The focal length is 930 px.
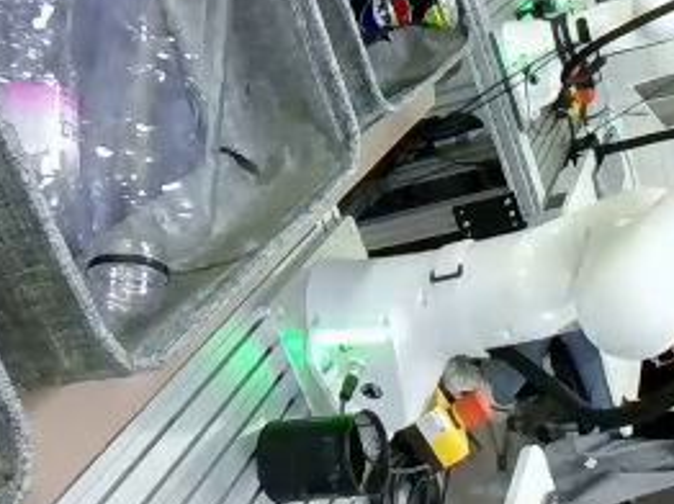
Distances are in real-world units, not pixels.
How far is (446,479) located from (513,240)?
0.408 meters

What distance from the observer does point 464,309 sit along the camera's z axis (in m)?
0.887

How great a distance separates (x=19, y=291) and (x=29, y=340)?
0.025 meters

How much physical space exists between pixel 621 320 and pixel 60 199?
514 mm

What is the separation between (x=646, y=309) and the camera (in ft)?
2.539

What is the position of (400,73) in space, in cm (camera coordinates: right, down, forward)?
(5.9, -17.1, 87.3)

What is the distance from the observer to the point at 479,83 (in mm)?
1818

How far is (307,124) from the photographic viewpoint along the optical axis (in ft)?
1.996

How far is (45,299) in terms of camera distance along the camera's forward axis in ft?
1.185

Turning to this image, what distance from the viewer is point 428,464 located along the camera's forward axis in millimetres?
1054

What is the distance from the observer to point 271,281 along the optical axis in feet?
3.070

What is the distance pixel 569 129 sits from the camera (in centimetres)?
237.0

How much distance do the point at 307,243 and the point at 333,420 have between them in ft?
0.750

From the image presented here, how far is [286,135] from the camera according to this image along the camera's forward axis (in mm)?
614

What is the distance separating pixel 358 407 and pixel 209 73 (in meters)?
0.473

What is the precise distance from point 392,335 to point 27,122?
514 mm

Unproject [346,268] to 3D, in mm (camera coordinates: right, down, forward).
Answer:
(9, 17, 969)

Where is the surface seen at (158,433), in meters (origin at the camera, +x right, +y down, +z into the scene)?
(-0.151, 0.150, 0.755)
